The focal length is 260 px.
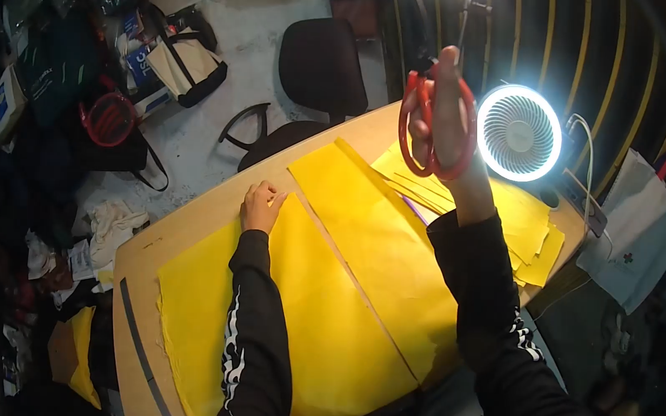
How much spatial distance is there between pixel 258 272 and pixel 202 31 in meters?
0.963

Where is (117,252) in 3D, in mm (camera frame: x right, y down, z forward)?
(-655, 128, 567)

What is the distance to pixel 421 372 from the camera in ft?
0.964

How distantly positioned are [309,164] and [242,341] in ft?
1.317

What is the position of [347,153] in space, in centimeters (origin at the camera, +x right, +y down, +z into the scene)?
(3.5, -12.5, 57.6)

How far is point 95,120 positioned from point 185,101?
391mm

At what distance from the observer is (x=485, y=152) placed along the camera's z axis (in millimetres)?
438

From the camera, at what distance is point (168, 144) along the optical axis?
1044 mm

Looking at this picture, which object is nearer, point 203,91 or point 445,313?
point 445,313

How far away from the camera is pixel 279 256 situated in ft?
1.456

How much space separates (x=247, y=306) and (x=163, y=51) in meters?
0.918

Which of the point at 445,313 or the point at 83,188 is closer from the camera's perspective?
the point at 445,313

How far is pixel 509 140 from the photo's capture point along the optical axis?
1.289 ft

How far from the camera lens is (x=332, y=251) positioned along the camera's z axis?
43.8cm

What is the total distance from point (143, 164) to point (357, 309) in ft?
3.925

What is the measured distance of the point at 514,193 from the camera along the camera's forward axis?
1.330ft

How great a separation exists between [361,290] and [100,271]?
1.455m

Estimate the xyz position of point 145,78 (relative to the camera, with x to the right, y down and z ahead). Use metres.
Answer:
(-0.700, -0.517, 0.692)

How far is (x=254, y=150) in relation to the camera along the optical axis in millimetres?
1166

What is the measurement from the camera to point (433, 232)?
11.24 inches
